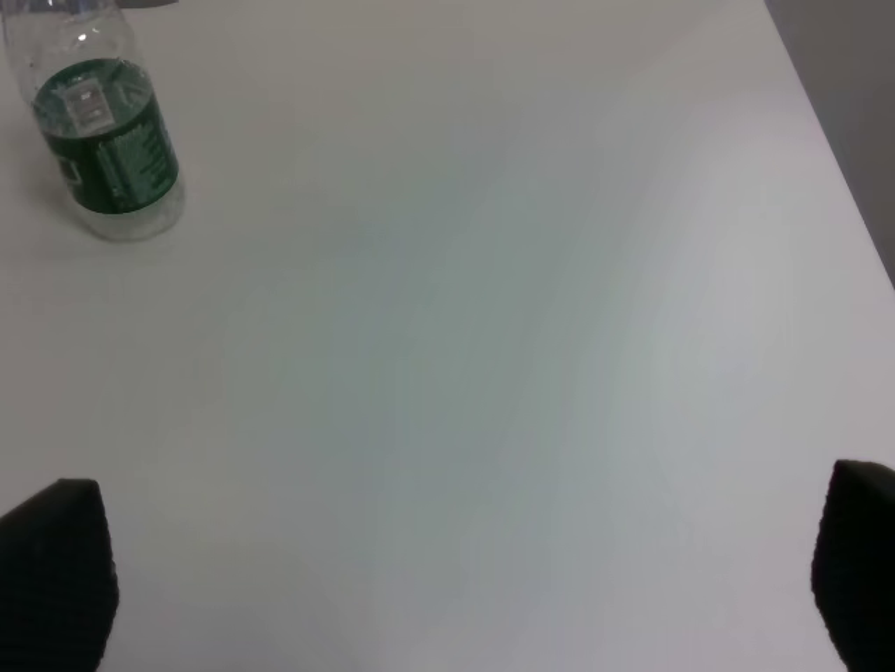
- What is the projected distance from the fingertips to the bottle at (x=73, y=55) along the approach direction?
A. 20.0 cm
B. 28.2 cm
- B.
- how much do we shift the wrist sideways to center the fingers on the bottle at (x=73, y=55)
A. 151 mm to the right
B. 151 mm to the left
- B.
